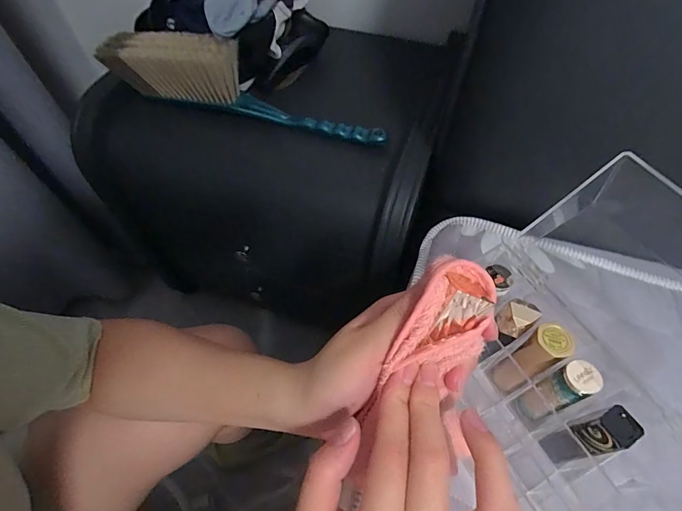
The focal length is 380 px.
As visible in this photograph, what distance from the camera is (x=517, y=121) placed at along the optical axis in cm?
41.0

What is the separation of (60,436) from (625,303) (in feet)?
1.782

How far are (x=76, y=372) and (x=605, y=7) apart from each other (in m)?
0.511

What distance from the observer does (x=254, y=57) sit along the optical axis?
550 millimetres

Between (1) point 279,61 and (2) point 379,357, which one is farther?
(1) point 279,61

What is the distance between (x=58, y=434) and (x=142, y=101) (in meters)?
0.455

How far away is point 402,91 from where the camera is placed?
705 millimetres

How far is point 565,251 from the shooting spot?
0.401 metres

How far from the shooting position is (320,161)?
576mm

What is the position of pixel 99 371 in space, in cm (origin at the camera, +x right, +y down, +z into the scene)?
(-19.0, 9.1, 30.1)

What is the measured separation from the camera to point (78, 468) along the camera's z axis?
0.366 metres

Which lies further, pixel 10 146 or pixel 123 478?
pixel 10 146

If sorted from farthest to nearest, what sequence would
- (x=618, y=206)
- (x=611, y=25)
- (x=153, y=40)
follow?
1. (x=153, y=40)
2. (x=618, y=206)
3. (x=611, y=25)

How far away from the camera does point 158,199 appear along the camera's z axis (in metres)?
0.677

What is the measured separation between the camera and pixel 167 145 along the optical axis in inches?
24.32

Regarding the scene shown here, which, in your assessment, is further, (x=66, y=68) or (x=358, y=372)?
(x=66, y=68)

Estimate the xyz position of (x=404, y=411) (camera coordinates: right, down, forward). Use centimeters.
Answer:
(3.0, 7.3, 18.0)

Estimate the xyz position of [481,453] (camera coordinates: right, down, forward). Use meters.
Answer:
(0.058, 0.082, 0.158)

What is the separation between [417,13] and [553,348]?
87.8cm

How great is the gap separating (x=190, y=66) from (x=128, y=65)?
117 millimetres

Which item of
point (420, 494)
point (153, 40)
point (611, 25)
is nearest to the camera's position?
point (420, 494)

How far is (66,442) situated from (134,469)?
2.71 inches

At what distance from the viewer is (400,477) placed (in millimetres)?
162
